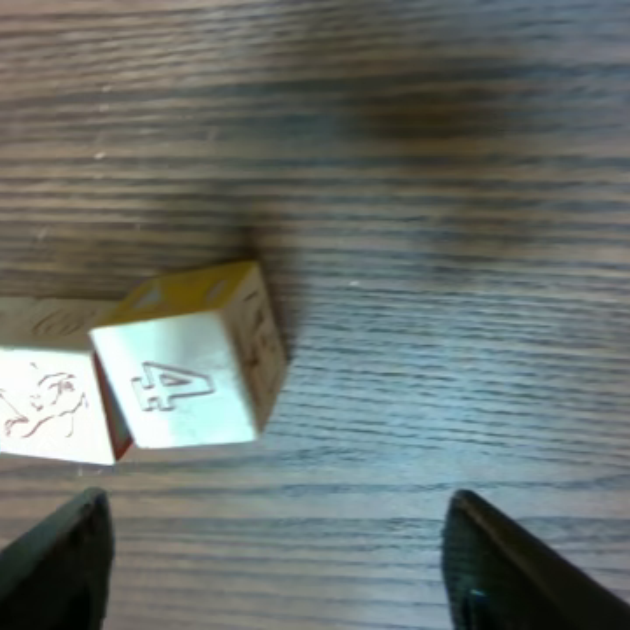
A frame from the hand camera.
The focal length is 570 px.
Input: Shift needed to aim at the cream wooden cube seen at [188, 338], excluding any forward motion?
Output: 1.7cm to the left; 2.0cm up.
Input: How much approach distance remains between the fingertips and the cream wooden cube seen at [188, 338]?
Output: About 2.7cm.
